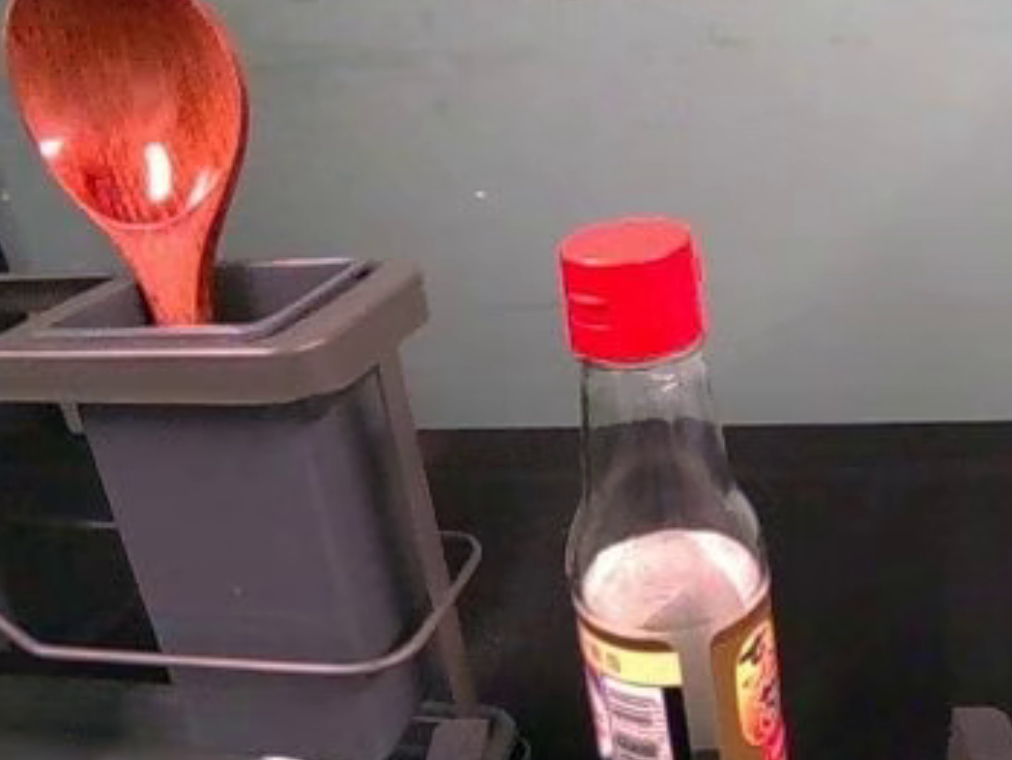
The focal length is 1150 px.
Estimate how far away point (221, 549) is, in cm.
26.6
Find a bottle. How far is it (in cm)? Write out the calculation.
Position in the image: (665, 561)
Opposite edges: (568, 576), (760, 545)
Apparent size = √((760 − 568)² + (576 − 545)²) = 194 px
Real size ≈ 4.4 cm
Depth = focal length × real size / apparent size = 1150 × 4.4 / 194 = 26.1 cm
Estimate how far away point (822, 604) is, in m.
0.396
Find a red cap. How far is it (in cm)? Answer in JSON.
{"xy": [627, 271], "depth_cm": 23.5}
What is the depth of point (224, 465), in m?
0.255
